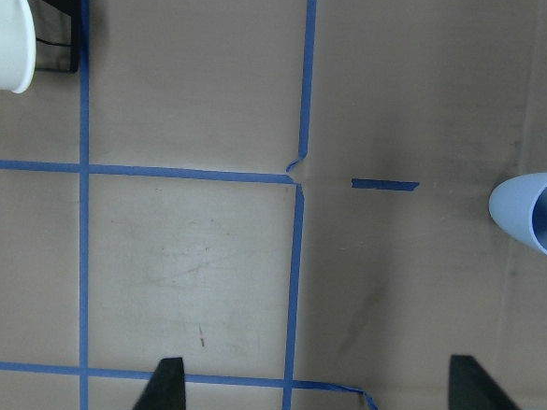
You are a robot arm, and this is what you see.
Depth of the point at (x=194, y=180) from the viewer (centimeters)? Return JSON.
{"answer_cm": 48.0}
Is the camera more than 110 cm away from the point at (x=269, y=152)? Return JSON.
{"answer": false}
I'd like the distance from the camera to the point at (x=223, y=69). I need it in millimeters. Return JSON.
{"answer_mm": 464}
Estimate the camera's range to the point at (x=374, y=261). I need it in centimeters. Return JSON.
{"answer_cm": 48.3}
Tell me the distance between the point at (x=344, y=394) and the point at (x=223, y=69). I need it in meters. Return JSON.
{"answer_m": 0.393}
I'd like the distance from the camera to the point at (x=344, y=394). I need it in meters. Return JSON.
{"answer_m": 0.504}
